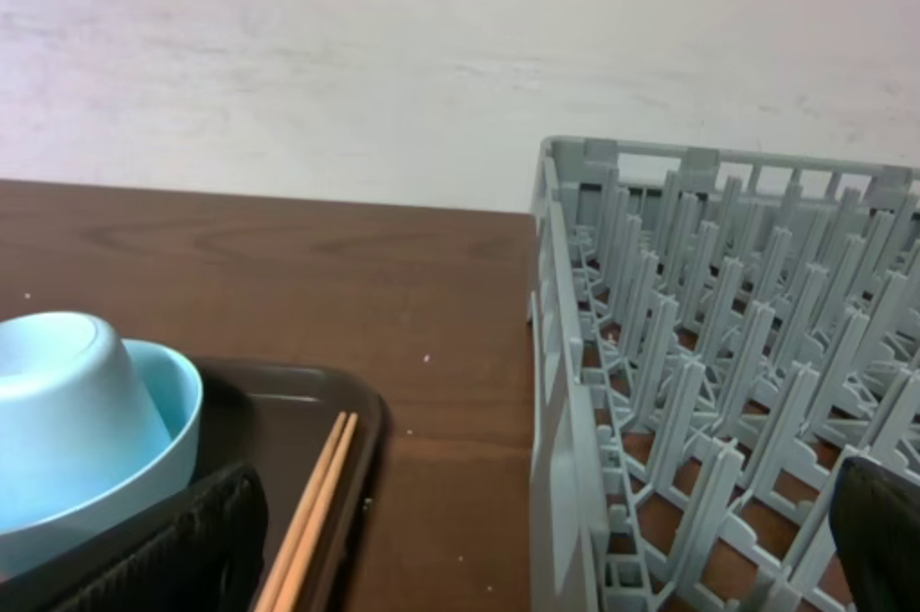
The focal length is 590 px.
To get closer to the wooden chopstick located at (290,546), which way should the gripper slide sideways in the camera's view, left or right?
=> Left.
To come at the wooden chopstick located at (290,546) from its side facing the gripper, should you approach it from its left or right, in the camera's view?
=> Right.
